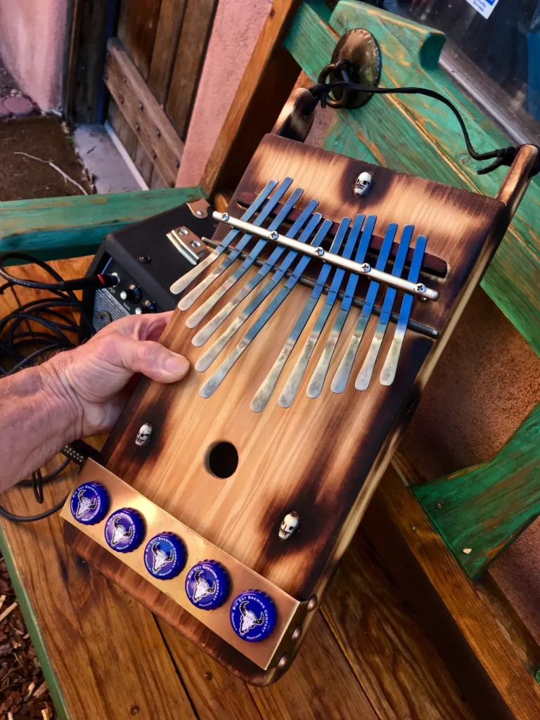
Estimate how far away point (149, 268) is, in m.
0.901
